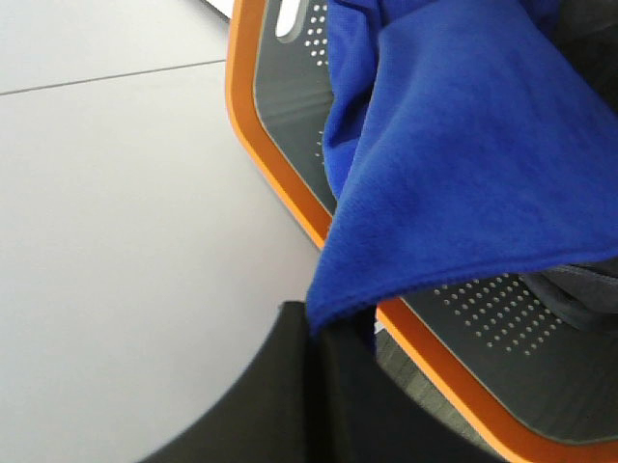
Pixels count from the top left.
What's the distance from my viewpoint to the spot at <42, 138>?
47.6 centimetres

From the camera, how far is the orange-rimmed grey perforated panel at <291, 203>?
39.6 centimetres

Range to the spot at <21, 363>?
34.1 centimetres

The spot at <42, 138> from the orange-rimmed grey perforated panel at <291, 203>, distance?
27.0 centimetres

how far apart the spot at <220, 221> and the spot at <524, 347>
27.5 centimetres

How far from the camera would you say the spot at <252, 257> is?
42.7 centimetres

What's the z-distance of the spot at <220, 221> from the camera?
44.7 centimetres

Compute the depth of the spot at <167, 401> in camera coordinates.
34.6 centimetres

